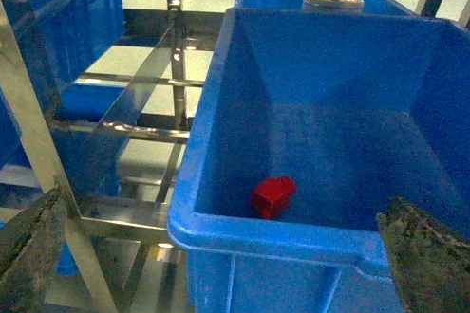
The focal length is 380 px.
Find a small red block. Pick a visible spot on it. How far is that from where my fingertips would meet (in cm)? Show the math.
Where the fingertips would meet: at (221, 202), depth ≈ 10.1 cm
Small red block: at (272, 194), depth ≈ 45.3 cm
Ahead = object depth - fingertip depth = 45.3 - 10.1 = 35.2 cm
Right of the fingertips ≈ 9.1 cm
Down from the fingertips ≈ 7.1 cm
Straight-line distance = sqrt(ahead^2 + right^2 + down^2) = sqrt(35.2^2 + 9.1^2 + 7.1^2) = 37.0 cm
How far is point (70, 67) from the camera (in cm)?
78.4
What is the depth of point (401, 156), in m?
0.579
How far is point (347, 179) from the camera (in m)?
0.540
